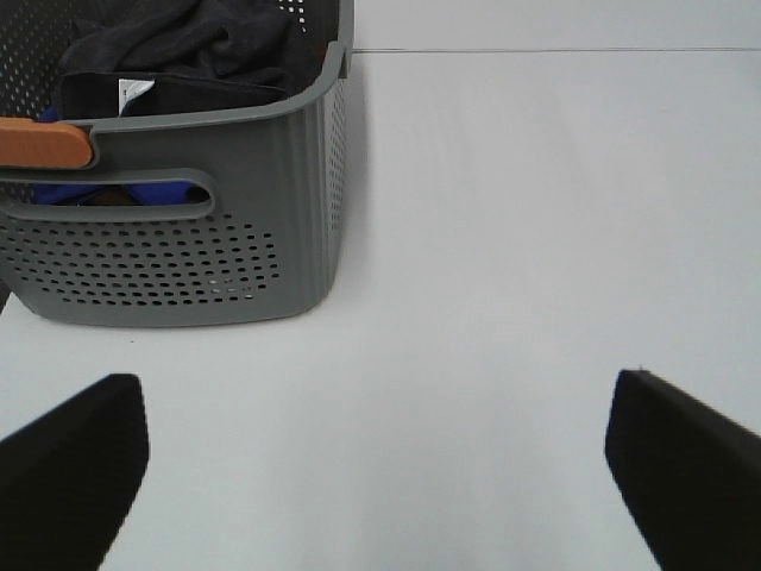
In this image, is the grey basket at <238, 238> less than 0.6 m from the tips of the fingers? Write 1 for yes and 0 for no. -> 1
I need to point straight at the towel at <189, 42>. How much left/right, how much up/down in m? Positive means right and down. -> -0.148, -0.067
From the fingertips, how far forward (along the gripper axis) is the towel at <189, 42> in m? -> 0.414
